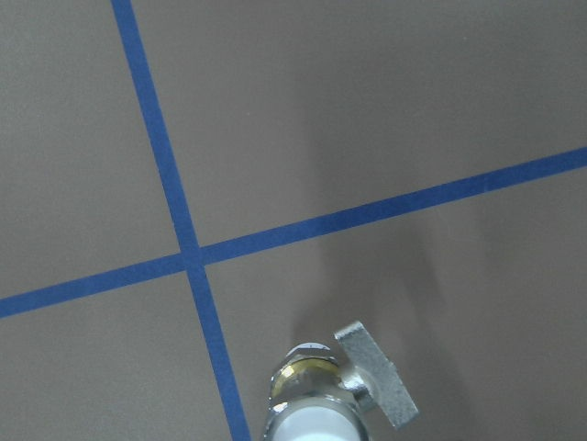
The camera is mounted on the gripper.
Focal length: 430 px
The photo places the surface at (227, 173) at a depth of 8.9 in.
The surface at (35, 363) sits 9.2 in from the camera.
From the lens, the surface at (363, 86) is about 8.8 in away.
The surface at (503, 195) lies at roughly 8.9 in from the camera.
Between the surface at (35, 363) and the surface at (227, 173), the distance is 5.9 in.
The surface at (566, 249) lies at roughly 8.9 in from the camera.
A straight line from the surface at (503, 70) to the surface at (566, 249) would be 4.0 in long.
